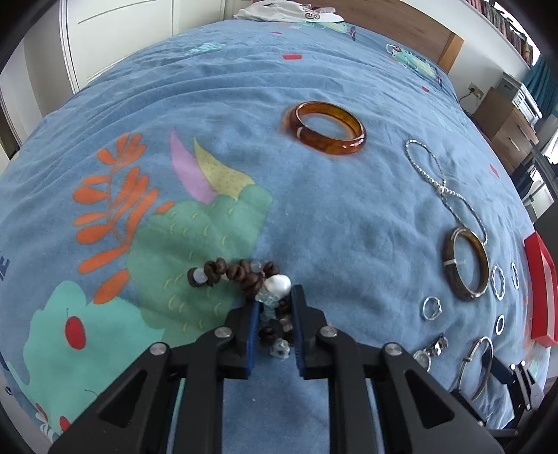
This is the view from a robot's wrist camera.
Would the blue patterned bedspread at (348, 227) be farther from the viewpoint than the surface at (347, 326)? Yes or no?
Yes

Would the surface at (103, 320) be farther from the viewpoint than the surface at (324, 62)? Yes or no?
No

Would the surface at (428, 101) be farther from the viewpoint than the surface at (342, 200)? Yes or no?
Yes

